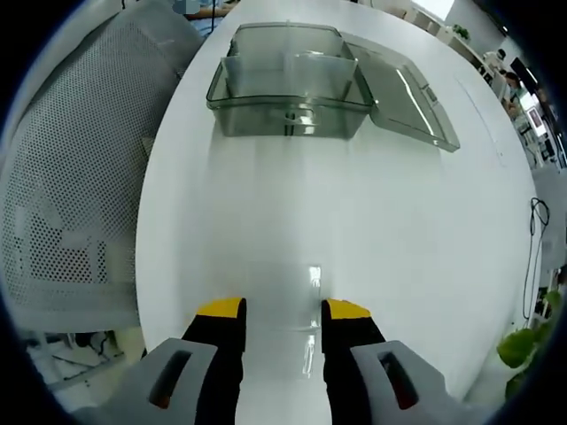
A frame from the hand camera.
**Find a faint glint and give the pixel. Answer "n/a" if you can't see it.**
column 312, row 276

**Is the gap between the camera and the spot at pixel column 195, row 311 smaller than 7 centimeters? Return a boolean.**
False

